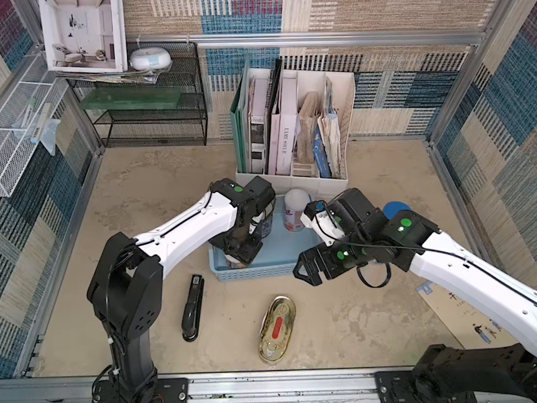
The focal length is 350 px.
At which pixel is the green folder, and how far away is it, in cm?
(239, 111), 86.7 cm
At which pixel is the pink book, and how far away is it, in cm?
(283, 136), 97.7 cm
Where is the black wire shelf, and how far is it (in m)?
(158, 98), 1.048 m
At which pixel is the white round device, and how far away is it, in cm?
(147, 59), 86.9 cm
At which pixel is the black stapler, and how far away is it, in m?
(191, 318), 0.816 m
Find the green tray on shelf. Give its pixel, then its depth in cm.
(145, 98), 104.1 cm
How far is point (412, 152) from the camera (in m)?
1.209
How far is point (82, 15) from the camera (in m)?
0.794
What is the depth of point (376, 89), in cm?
112.9
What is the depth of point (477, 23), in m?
0.952
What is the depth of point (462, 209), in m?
1.102
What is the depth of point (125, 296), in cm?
47.3
